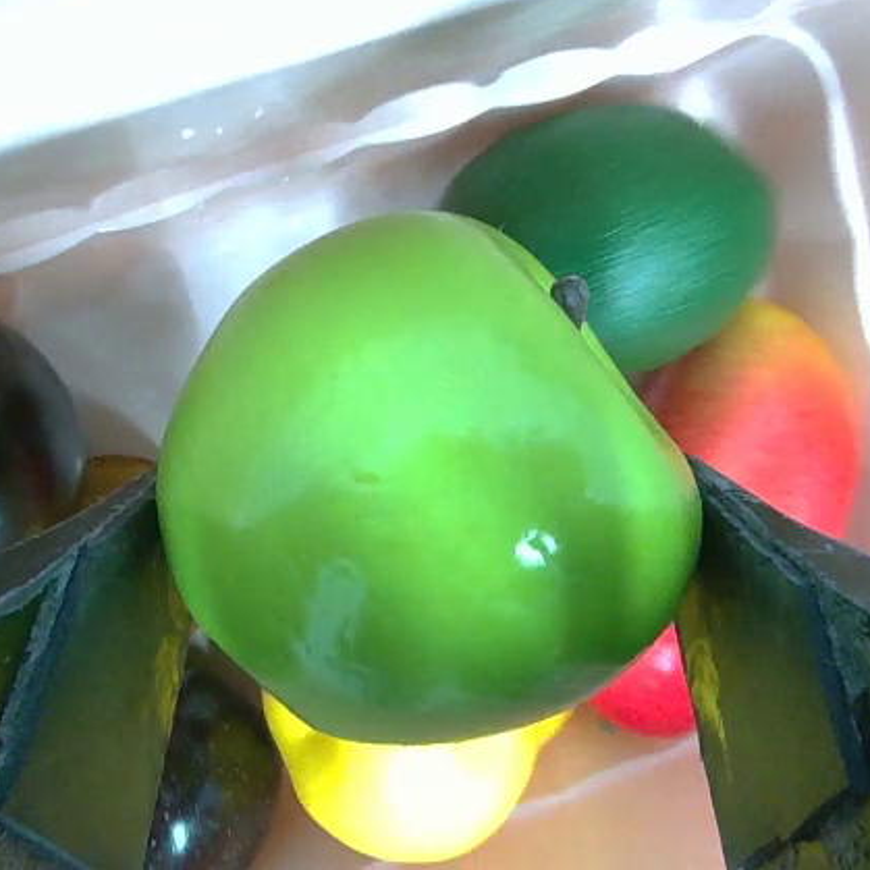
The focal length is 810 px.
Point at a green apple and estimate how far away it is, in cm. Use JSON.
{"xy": [428, 515], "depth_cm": 9.2}
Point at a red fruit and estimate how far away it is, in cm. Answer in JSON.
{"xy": [756, 401], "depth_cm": 19.6}
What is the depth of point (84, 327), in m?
0.213
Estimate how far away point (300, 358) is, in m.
0.099
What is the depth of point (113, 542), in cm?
10.4
